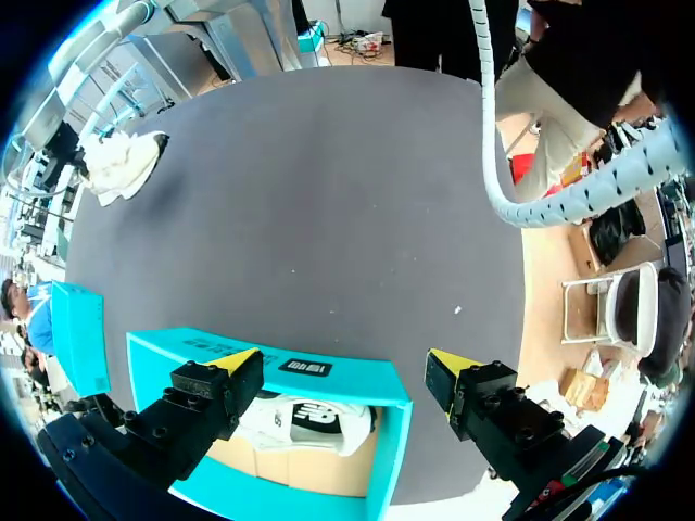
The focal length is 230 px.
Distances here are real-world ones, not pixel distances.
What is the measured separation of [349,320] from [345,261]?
0.087 metres

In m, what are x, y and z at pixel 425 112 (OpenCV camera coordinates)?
(0.163, -0.314, 0.372)

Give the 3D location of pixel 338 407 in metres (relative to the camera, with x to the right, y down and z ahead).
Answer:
(-0.008, 0.154, 0.216)

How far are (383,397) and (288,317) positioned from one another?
198 millimetres

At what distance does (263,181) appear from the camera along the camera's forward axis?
37.0cm

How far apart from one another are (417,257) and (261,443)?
13.07 inches

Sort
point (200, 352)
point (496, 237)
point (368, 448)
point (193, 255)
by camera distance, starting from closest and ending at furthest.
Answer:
point (200, 352), point (368, 448), point (496, 237), point (193, 255)

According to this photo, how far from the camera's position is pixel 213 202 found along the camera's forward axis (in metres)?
0.374

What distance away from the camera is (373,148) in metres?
0.364

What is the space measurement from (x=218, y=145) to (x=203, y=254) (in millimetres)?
247

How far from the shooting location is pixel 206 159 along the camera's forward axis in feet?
1.298

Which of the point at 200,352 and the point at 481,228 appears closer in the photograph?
the point at 200,352

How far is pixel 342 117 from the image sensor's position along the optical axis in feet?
1.251

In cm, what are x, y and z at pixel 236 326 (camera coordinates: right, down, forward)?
(-17.7, 9.8, 33.4)

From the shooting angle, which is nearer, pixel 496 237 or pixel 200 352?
pixel 200 352

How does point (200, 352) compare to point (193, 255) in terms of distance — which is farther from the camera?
point (193, 255)

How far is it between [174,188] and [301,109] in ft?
1.093

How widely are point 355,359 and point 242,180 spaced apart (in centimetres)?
36.3

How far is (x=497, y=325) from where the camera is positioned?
30.2cm

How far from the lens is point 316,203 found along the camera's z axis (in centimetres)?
35.5

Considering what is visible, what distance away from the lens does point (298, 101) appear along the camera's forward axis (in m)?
0.399

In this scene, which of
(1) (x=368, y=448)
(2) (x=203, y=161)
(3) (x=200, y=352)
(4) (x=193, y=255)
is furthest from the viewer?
(2) (x=203, y=161)

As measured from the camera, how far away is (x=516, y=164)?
105.1 centimetres
